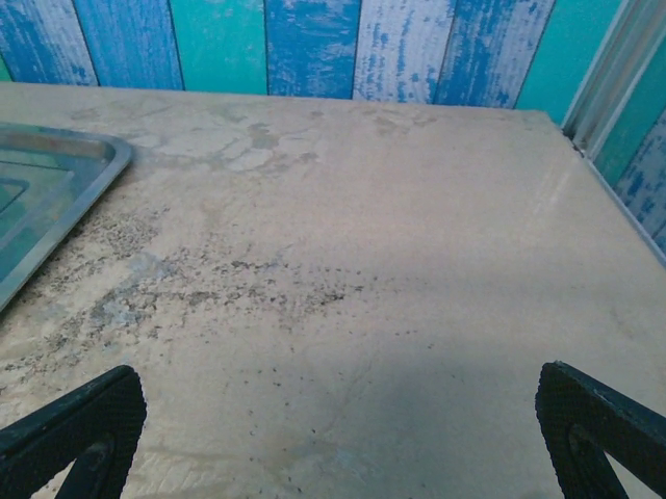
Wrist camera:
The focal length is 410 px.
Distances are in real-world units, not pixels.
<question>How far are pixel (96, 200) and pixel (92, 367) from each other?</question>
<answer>Approximately 14.6cm.</answer>
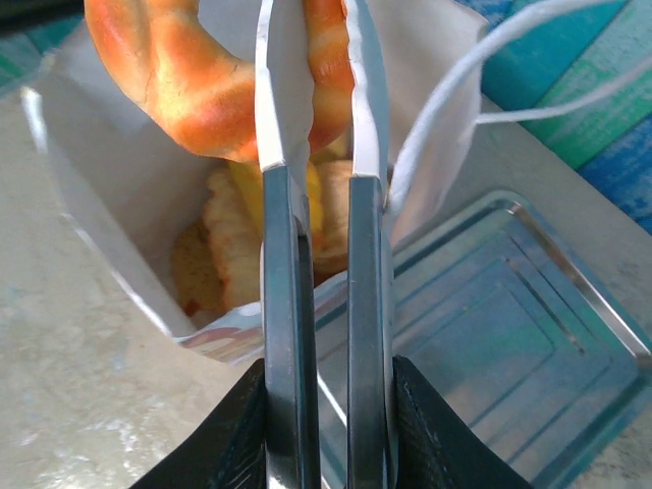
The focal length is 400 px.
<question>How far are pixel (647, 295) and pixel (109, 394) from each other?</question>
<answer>Approximately 56.4cm.</answer>
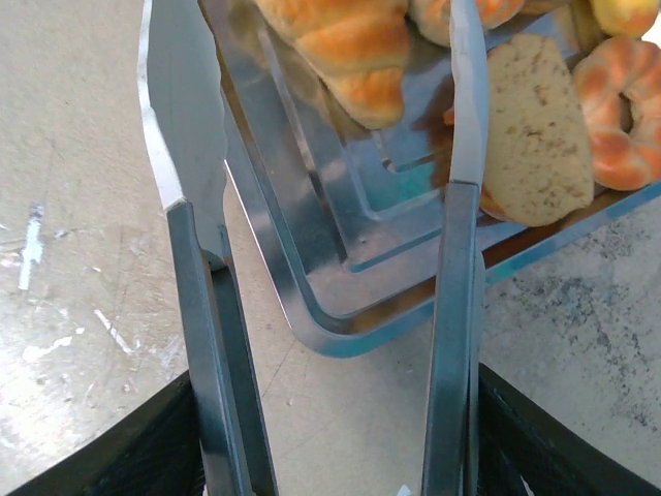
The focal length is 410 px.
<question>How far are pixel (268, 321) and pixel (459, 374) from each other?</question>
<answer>Approximately 15.1cm.</answer>
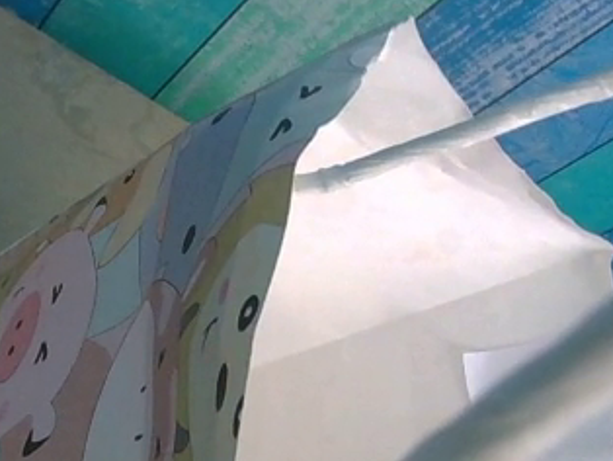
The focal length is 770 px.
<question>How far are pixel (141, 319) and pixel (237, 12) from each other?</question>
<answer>Approximately 40.9cm.</answer>
